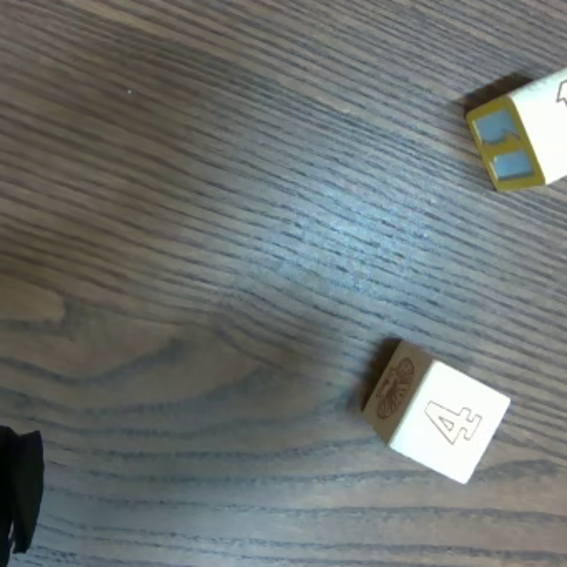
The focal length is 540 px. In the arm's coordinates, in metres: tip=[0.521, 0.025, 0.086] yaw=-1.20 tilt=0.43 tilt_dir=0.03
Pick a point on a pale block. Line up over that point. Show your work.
Pale block: at (436, 411)
Going straight down, the gripper lands at: (245, 356)
Offset right in the image ≈ 0.055 m
Offset up in the image ≈ -0.012 m
Image right, in the arm's axes = (cos(yaw), sin(yaw)) = (cos(-1.20), sin(-1.20)) = (0.362, -0.932)
Image up, in the arm's axes = (-sin(yaw), cos(yaw)) = (0.932, 0.362)
Move = offset right * image right + offset up * image up = 0.055 * (0.362, -0.932) + (-0.012) * (0.932, 0.362) = (0.009, -0.056) m
Target = tip + move = (0.521, 0.025) + (0.009, -0.056) = (0.530, -0.031) m
Distance to move = sqrt(0.009^2 + (-0.056)^2) = 0.057 m
Already lined up (within 0.02 m)? 0.057 >= 0.02, so no
